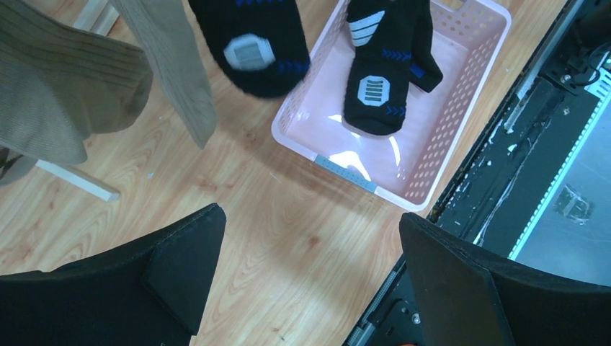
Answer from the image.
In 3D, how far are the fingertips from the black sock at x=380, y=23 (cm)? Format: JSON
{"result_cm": 35.7}
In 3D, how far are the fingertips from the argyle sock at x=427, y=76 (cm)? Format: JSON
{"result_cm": 38.0}
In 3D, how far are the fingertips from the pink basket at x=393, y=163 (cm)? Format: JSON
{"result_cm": 33.1}
